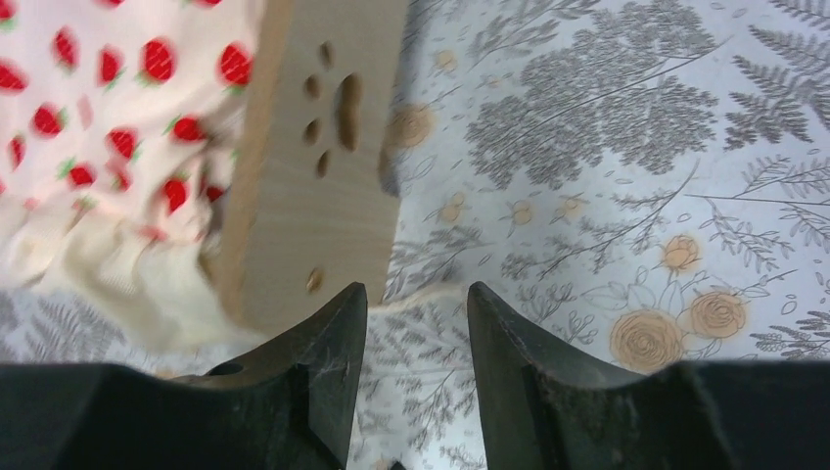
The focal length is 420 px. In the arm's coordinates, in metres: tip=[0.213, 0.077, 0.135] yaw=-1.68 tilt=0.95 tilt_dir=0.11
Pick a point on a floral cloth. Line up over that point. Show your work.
Floral cloth: at (609, 141)
Spot straight below the gripper: (478, 274)
Error right in the image ≈ 0.081 m
Error up in the image ≈ 0.082 m
Image right, in the arm's axes = (cos(yaw), sin(yaw)) = (cos(-1.68), sin(-1.68)) = (-0.109, -0.994)
Image up, in the arm's axes = (-sin(yaw), cos(yaw)) = (0.994, -0.109)
Move = error right × image right + error up × image up = 0.081 × (-0.109, -0.994) + 0.082 × (0.994, -0.109) = (0.073, -0.089) m
Goal = tip + move = (0.213, 0.077) + (0.073, -0.089) = (0.286, -0.012) m
Distance to move = √(0.073² + (-0.089)²) = 0.115 m
Lined up before the move (within 0.02 m)? 0.115 ≥ 0.02, so no
